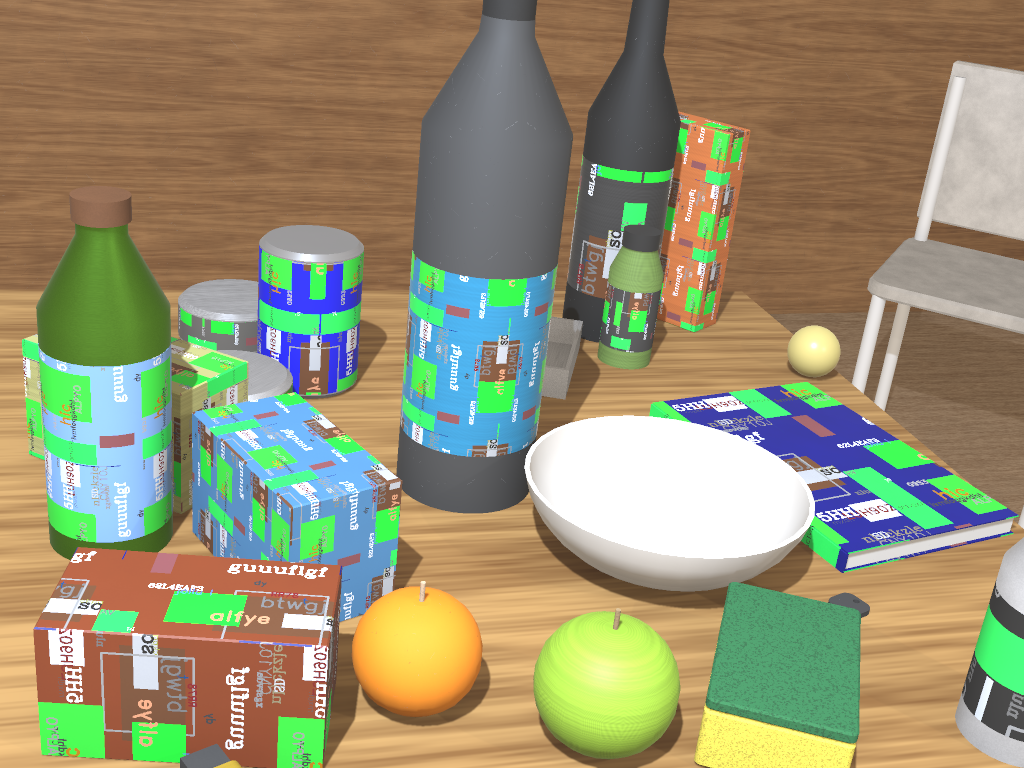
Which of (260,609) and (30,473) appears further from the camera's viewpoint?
(30,473)

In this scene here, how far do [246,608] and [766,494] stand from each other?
1.180 feet

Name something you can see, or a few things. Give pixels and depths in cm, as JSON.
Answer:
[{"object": "bottle", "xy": [632, 300], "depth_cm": 99.1}, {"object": "can", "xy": [220, 314], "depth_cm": 94.3}]

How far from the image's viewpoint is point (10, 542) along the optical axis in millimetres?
698

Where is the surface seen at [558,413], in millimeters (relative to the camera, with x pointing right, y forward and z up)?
(34, 925, -22)

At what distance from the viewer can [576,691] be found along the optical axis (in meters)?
0.56

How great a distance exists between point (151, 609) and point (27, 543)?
0.641 ft

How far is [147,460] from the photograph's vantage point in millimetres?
674

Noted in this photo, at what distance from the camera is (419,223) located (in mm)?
729

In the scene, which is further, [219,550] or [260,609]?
[219,550]

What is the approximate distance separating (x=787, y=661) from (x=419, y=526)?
24.9 centimetres

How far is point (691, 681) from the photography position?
25.43 inches

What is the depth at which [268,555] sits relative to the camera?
0.64 metres

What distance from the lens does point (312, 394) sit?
2.952 ft

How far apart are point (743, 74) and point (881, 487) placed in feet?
8.55

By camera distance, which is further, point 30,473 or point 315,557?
point 30,473

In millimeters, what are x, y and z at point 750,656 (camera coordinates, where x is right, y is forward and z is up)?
(115, 604, -132)

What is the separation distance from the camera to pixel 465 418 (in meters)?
0.75
